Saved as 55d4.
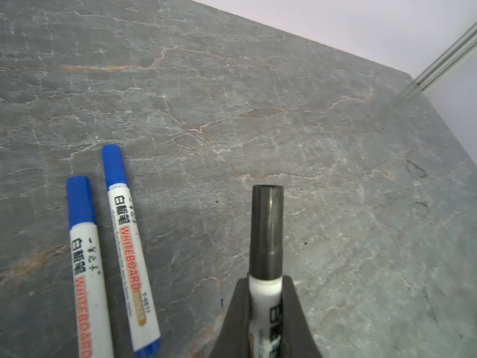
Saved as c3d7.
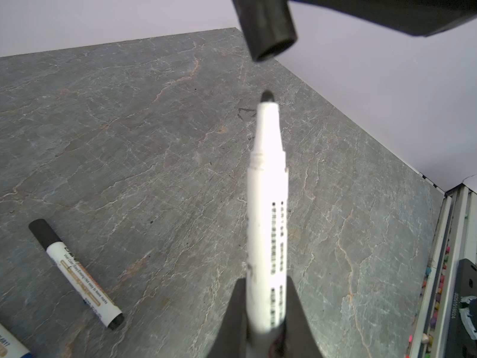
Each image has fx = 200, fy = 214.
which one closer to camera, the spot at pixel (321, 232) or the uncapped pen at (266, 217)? The uncapped pen at (266, 217).
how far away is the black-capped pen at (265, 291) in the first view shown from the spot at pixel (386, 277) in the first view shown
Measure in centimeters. About 19.8 cm.
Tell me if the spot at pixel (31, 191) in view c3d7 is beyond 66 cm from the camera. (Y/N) N.
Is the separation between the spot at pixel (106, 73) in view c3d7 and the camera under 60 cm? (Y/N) Y.
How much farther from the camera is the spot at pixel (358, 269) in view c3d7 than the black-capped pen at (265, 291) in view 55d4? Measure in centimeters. 20.2 cm.
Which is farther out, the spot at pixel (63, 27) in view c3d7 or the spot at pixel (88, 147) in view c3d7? The spot at pixel (63, 27) in view c3d7.
